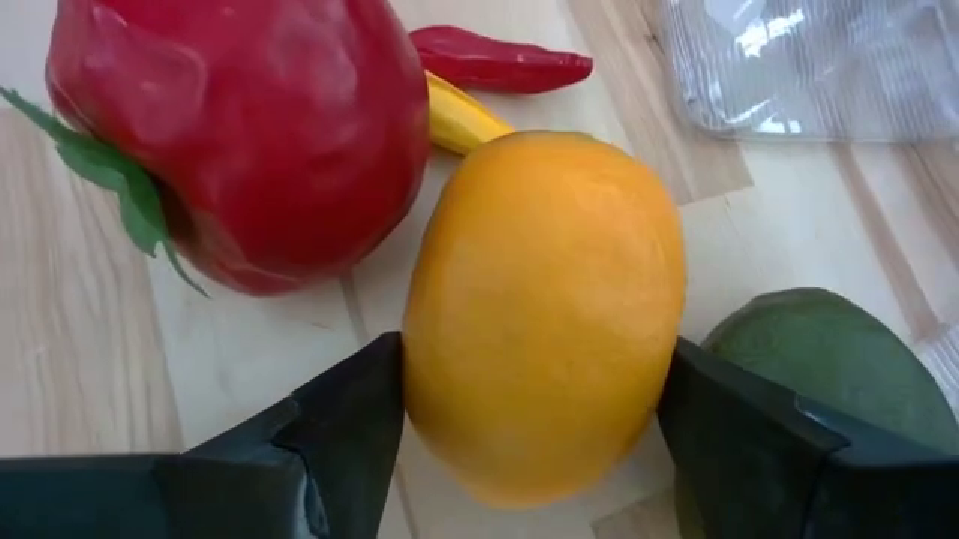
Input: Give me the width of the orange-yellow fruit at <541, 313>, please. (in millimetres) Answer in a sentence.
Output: To grasp the orange-yellow fruit at <541, 313>, the gripper must open about 50 millimetres.
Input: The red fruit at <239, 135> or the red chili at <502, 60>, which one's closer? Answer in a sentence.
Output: Of the red chili at <502, 60> and the red fruit at <239, 135>, the lower depth value goes to the red fruit.
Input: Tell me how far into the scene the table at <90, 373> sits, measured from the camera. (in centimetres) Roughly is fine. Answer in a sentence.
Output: In camera coordinates, the table at <90, 373> has a depth of 11 centimetres.
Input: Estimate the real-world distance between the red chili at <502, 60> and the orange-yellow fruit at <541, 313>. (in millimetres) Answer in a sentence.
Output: The red chili at <502, 60> and the orange-yellow fruit at <541, 313> sit about 90 millimetres from each other.
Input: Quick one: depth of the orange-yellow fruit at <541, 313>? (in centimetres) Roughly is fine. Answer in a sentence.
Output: Seen from the camera, the orange-yellow fruit at <541, 313> lies at a depth of 8 centimetres.
